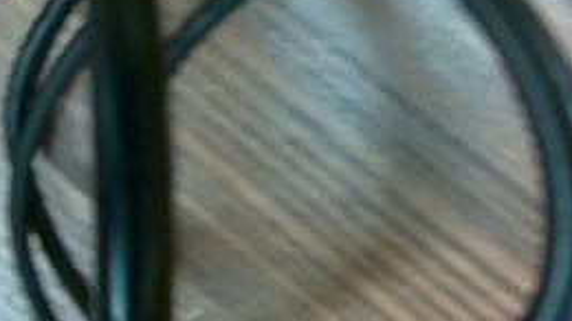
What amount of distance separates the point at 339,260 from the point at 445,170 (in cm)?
2.7

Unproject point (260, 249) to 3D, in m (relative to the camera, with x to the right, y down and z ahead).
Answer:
(-0.006, 0.018, 0.148)

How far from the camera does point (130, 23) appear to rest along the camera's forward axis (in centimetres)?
6.6

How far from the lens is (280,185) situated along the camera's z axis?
0.479 feet

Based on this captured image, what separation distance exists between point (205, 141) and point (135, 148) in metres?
0.077

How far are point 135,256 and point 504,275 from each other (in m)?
0.105

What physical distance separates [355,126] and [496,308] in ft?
0.152

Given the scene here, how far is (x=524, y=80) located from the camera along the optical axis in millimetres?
141

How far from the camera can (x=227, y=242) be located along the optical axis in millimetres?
147

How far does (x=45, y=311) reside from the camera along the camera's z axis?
14.3cm

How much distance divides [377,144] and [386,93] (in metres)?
0.010

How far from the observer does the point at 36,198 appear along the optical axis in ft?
0.457

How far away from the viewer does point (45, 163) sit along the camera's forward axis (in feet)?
0.459

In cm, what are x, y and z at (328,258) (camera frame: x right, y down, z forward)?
(0.8, 1.9, 15.0)

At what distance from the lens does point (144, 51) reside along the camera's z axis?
6.6cm

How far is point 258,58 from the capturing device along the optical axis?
0.141m

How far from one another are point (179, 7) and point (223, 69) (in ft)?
0.049

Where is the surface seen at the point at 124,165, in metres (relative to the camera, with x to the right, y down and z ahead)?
(-0.015, 0.001, 0.065)
